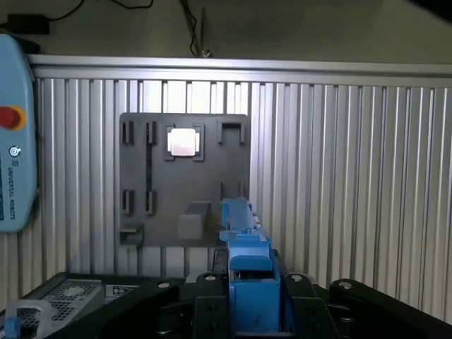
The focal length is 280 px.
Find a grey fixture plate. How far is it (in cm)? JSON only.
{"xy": [162, 204], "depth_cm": 45.1}
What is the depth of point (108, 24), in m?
1.254
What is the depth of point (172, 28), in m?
1.259
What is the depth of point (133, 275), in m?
0.457
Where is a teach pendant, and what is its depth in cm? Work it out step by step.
Location: (15, 141)
Opposite edges: (18, 44), (18, 230)
Span in the image = 230 - 44 = 186 px
Real span: about 27.8 cm
Distance = focal length * real span / span in the image = 280 * 27.8 / 186 = 41.8 cm
